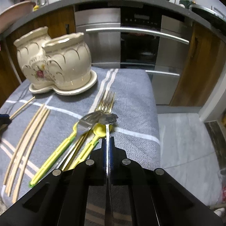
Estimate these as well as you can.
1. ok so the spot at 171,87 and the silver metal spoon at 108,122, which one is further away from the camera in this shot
the spot at 171,87
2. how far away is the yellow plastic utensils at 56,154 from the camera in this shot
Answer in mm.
approximately 125 millimetres
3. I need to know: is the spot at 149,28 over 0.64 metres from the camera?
no
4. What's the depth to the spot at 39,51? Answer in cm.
approximately 14.2 centimetres
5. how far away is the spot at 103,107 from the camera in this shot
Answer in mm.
approximately 187 millimetres
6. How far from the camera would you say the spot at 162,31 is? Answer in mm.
approximately 364 millimetres
